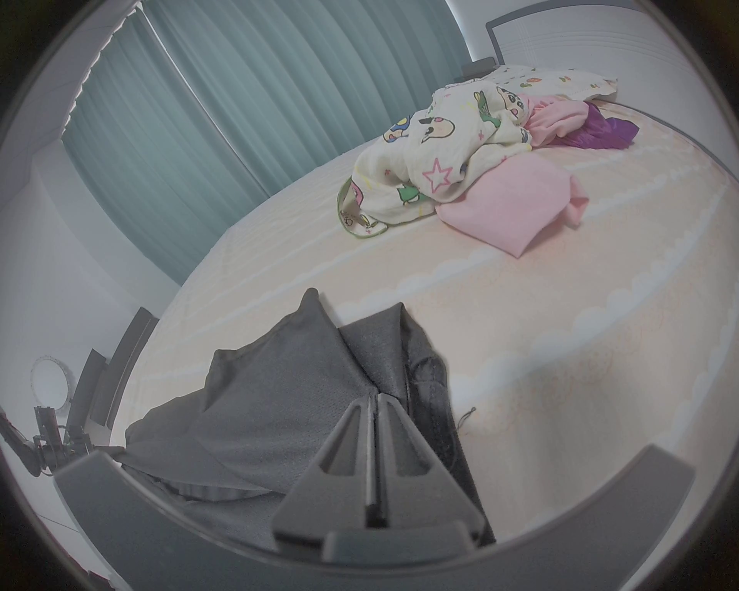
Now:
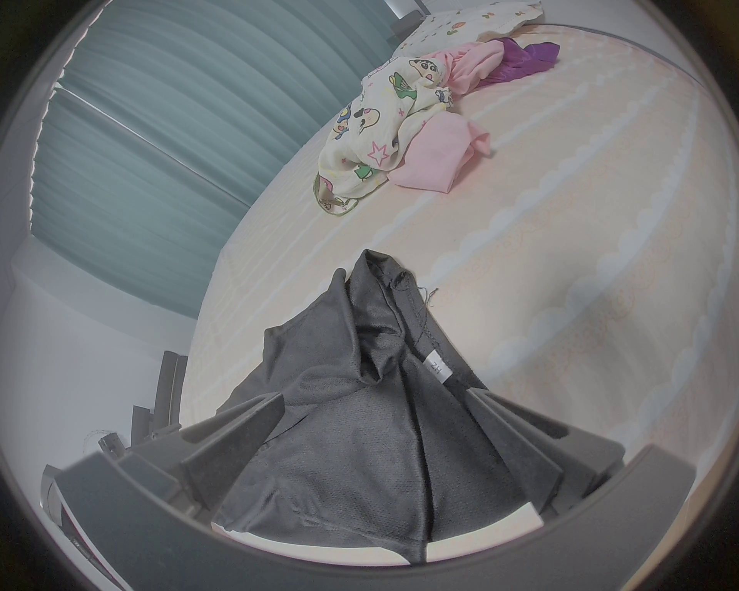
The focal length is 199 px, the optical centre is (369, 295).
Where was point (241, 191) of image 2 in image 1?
[266, 177]
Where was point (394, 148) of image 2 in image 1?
[460, 176]
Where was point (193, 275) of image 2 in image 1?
[194, 243]
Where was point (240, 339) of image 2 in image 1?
[201, 340]
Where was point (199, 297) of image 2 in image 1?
[192, 267]
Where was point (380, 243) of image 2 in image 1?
[408, 298]
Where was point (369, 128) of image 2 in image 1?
[436, 140]
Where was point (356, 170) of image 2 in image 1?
[399, 188]
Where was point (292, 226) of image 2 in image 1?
[300, 231]
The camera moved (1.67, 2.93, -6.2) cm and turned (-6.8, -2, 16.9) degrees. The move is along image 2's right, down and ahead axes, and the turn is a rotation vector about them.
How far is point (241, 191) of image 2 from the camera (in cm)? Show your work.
In image 1: (266, 177)
Lens distortion: too large to triangulate
Depth by eye ≈ 120.0 cm
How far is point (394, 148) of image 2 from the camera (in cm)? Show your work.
In image 1: (460, 176)
Lens distortion: too large to triangulate
Depth by eye ≈ 18.3 cm
